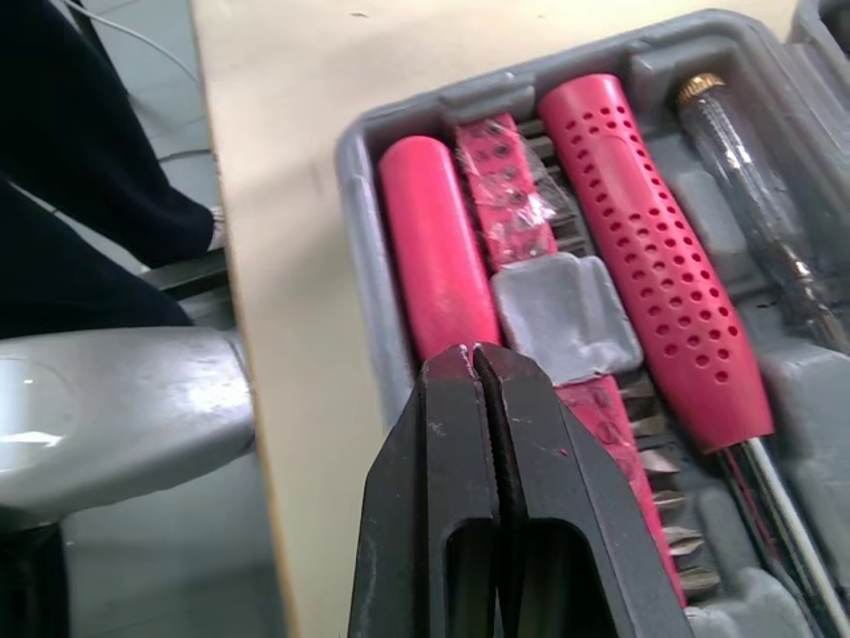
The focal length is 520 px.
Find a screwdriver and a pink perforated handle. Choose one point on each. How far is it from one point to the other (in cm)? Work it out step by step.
Screwdriver: pixel (727, 142), depth ≈ 13.5 cm
Pink perforated handle: pixel (700, 358), depth ≈ 11.1 cm
Offset in the image plane ≈ 5.8 cm
Depth offset = 13.5 - 11.1 = 2.4 cm
Straight-line distance = √(offset in the image plane² + depth offset²) = √(5.8² + 2.4²) = 6.3 cm
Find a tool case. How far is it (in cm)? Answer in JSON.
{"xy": [792, 85], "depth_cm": 12.7}
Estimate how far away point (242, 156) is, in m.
0.18
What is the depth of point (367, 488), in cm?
6.2
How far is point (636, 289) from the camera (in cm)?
12.0
